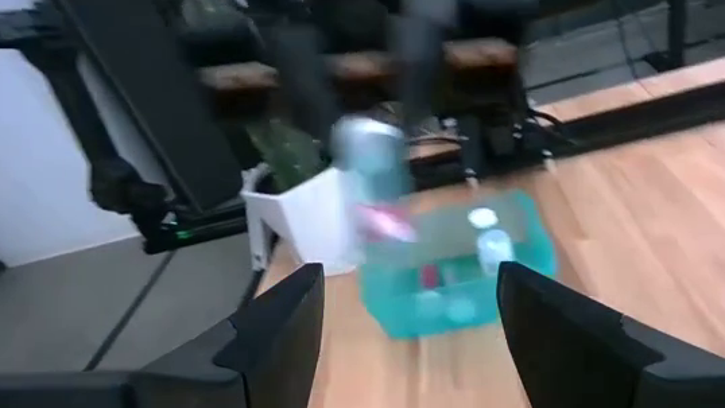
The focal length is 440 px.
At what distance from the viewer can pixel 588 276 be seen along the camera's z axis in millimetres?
422

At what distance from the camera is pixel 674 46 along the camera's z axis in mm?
2233

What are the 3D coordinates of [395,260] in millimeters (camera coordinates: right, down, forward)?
(39, 66, 509)

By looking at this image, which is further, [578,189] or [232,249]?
[232,249]

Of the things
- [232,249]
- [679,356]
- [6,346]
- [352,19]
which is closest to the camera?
[679,356]

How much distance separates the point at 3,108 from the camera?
8.673 feet

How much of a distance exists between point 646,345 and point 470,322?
0.374m

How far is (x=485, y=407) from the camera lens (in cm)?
35.2

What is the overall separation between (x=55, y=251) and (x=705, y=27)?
15.149 feet

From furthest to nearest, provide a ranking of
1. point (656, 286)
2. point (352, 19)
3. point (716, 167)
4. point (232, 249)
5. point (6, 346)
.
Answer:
point (6, 346)
point (232, 249)
point (716, 167)
point (656, 286)
point (352, 19)

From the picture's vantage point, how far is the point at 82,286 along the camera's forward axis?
2693 millimetres

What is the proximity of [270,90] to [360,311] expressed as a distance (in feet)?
1.043

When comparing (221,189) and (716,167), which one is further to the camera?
(221,189)

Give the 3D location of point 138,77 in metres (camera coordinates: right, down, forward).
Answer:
(-1.378, -0.779, 2.705)

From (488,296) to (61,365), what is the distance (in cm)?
238.8

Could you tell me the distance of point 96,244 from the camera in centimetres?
318.7

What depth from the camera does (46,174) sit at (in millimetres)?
2878

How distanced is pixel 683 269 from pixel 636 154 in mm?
208

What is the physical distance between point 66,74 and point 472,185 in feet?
2.034

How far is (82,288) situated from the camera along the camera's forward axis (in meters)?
2.676

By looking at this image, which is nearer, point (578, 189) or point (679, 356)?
point (679, 356)

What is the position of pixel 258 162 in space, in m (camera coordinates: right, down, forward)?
(-0.147, -0.059, 0.619)

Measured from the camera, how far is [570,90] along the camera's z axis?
2481mm
